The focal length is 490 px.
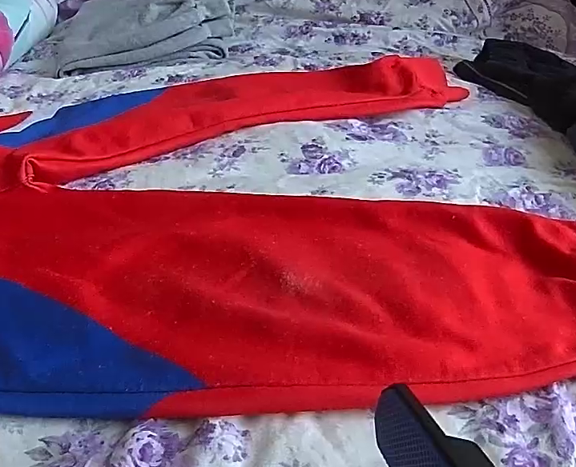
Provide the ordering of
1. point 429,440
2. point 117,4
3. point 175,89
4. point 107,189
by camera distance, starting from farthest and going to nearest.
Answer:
point 117,4
point 175,89
point 107,189
point 429,440

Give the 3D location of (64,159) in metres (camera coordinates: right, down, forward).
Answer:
(-0.161, -0.056, 0.332)

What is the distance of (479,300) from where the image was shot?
8.84 inches

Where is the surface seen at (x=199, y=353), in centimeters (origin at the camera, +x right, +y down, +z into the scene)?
(-3.5, 4.8, 19.1)

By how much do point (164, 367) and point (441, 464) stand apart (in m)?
0.128

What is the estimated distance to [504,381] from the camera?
18.1cm

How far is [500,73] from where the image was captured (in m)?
0.520

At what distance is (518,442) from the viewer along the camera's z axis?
16.0cm

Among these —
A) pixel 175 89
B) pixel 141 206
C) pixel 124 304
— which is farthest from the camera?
pixel 175 89

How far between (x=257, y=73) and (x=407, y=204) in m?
0.291

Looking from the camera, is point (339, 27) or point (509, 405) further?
point (339, 27)

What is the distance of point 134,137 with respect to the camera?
0.367m

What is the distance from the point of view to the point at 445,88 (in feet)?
1.580

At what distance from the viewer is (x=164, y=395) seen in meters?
0.171

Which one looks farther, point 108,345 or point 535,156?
point 535,156

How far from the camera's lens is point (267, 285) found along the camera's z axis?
229mm

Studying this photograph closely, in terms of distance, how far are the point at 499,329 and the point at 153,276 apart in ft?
0.551

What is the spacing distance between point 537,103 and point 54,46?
0.699m

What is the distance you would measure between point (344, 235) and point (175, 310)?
4.00 inches

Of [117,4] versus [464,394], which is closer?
[464,394]

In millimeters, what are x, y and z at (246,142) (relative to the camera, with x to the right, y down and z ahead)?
(-32, -71, 384)

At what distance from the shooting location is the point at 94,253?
0.252 m
